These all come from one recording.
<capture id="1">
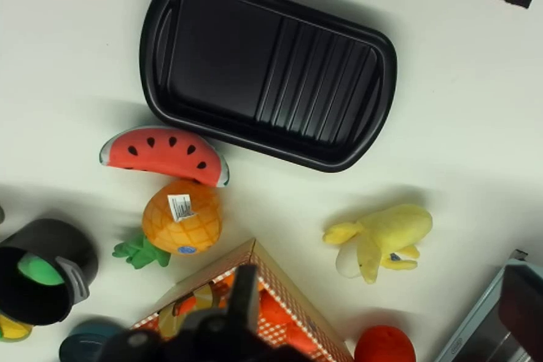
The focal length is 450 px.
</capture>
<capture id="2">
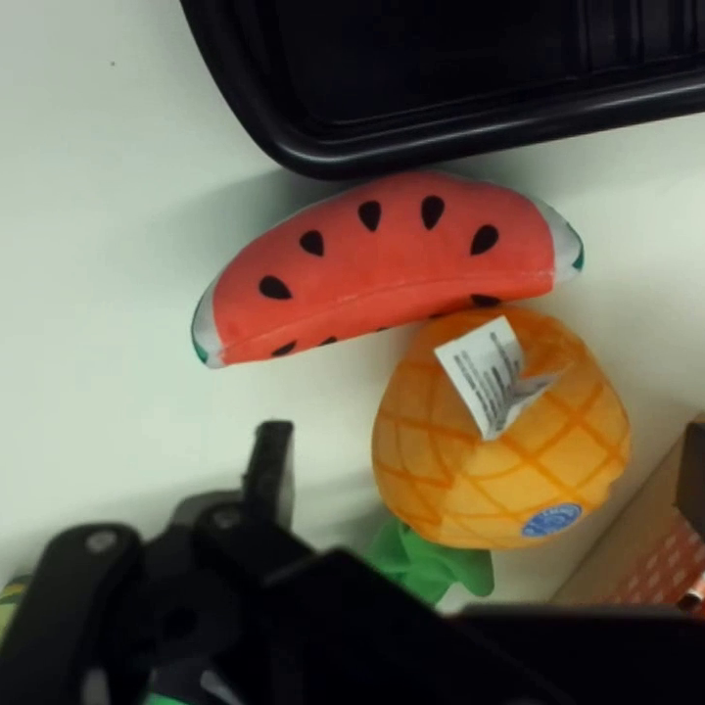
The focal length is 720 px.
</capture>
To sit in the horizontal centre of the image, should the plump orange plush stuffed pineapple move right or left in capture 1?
Right
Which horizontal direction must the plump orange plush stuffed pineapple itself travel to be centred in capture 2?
Left
